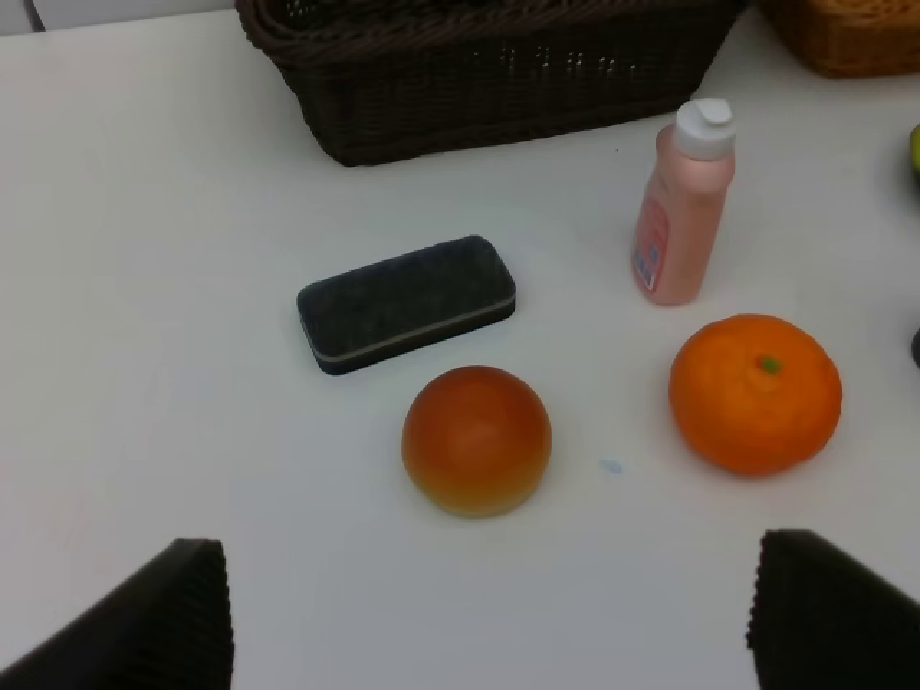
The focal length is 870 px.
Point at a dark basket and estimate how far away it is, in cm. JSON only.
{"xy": [397, 79], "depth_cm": 44.8}
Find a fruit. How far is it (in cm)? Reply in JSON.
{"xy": [755, 384], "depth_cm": 35.2}
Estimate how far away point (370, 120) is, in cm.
46.9
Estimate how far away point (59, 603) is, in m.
0.340
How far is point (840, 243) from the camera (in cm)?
47.7
